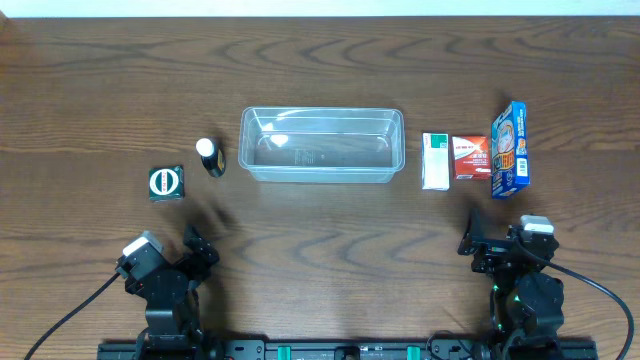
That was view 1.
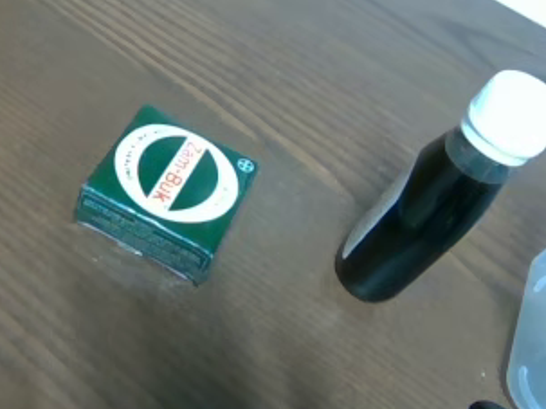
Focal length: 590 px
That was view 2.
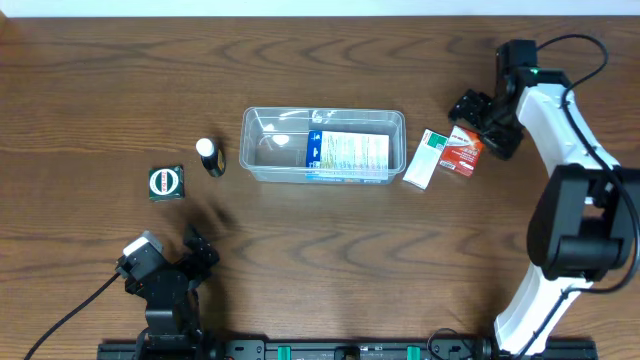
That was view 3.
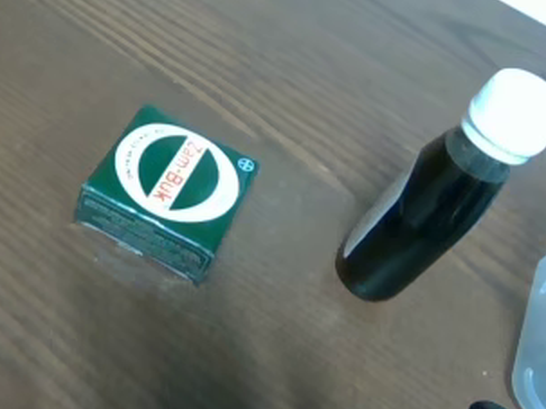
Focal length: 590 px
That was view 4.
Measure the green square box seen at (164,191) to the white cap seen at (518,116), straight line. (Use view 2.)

134 mm.

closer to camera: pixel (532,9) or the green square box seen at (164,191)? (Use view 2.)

The green square box seen at (164,191).

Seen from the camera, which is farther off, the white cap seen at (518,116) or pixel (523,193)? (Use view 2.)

Pixel (523,193).

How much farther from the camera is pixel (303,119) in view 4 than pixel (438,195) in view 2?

113 mm.

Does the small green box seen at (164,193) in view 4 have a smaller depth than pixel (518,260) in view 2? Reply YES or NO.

YES.

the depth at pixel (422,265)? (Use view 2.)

269 mm.

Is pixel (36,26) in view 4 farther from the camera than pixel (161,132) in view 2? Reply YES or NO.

YES.

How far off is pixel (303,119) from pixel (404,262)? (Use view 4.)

123 mm.

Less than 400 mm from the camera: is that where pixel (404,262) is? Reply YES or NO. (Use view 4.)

YES.

